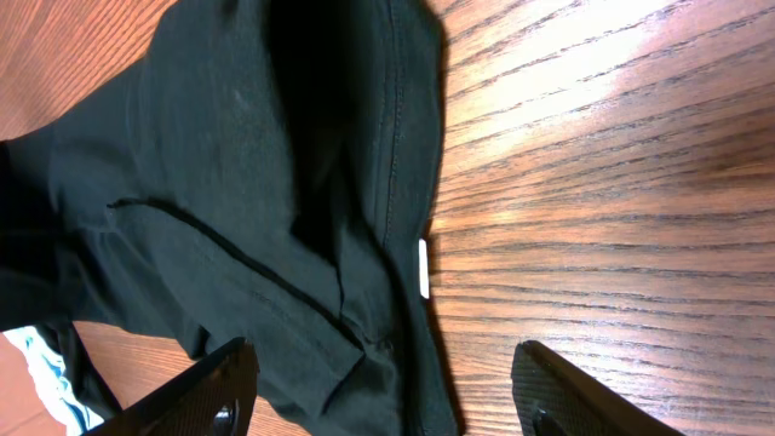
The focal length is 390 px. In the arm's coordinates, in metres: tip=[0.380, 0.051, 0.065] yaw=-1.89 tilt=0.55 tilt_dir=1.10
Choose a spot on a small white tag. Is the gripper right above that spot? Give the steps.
Small white tag: at (424, 247)
Where the gripper would land: (483, 250)
Error right in the picture ≈ -0.025 m
Error up in the picture ≈ -0.004 m
Picture right, in the arm's axes = (cos(yaw), sin(yaw)) = (cos(-1.89), sin(-1.89)) = (-0.314, -0.949)
Picture up, in the arm's axes = (-sin(yaw), cos(yaw)) = (0.949, -0.314)
Move = error right * picture right + error up * picture up = -0.025 * (-0.314, -0.949) + (-0.004) * (0.949, -0.314) = (0.004, 0.025) m
New position = tip + move = (0.380, 0.051) + (0.004, 0.025) = (0.384, 0.076) m
Length of the move = sqrt(0.004^2 + 0.025^2) = 0.025 m
Lined up (within 0.02 m)? 0.025 >= 0.02, so no
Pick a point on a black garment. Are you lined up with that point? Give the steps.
Black garment: at (233, 175)
Where the gripper would land: (483, 250)
Error right in the picture ≈ -0.096 m
Error up in the picture ≈ 0.025 m
Picture right, in the arm's axes = (cos(yaw), sin(yaw)) = (cos(-1.89), sin(-1.89)) = (-0.314, -0.949)
Picture up, in the arm's axes = (-sin(yaw), cos(yaw)) = (0.949, -0.314)
Move = error right * picture right + error up * picture up = -0.096 * (-0.314, -0.949) + 0.025 * (0.949, -0.314) = (0.054, 0.083) m
New position = tip + move = (0.380, 0.051) + (0.054, 0.083) = (0.434, 0.134) m
Length of the move = sqrt(0.054^2 + 0.083^2) = 0.099 m
Lined up (within 0.02 m)? 0.099 >= 0.02, so no
